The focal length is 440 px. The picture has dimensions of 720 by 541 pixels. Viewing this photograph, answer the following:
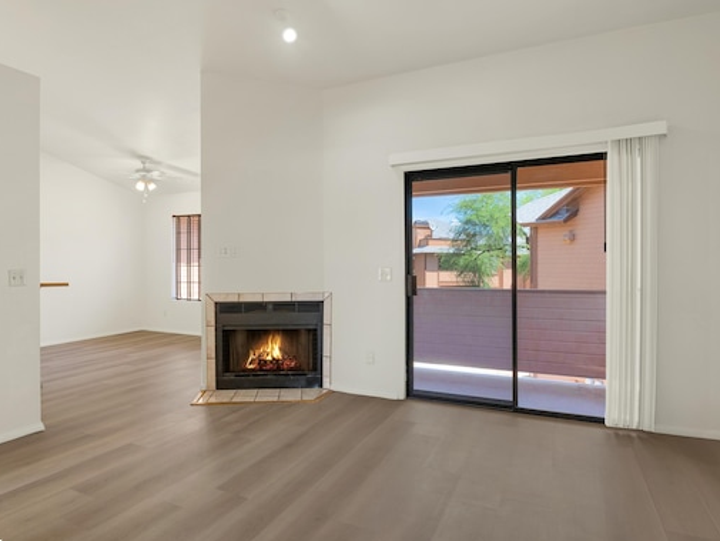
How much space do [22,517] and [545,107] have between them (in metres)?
4.36

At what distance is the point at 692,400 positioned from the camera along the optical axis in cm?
331

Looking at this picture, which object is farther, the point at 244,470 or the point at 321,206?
the point at 321,206

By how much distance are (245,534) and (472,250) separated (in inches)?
114

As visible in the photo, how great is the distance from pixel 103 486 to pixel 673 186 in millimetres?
4261

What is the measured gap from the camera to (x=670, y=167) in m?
3.33

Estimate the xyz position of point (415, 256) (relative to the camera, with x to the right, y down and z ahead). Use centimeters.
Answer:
(52, -14, 423)

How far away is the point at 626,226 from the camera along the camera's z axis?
133 inches

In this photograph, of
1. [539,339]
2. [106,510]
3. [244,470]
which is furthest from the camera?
[539,339]

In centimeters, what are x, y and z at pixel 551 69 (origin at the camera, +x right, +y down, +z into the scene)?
(154, -163, 363)

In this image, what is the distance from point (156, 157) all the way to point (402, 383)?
5.03m

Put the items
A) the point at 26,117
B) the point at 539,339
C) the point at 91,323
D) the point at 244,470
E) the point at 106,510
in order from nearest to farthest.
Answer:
the point at 106,510 < the point at 244,470 < the point at 26,117 < the point at 539,339 < the point at 91,323

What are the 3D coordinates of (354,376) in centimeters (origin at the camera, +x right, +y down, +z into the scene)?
(-7, 104, 433)

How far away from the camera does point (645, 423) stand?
11.1 feet

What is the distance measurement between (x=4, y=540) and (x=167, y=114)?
177 inches

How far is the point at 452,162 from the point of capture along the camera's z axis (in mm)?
3914

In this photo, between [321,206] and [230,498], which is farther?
[321,206]

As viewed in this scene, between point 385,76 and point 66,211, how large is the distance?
594cm

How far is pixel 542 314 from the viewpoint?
3.83m

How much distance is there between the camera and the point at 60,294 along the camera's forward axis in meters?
6.91

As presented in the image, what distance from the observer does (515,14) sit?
10.6 feet

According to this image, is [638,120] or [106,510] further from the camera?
[638,120]

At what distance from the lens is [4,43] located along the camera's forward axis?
12.7 feet
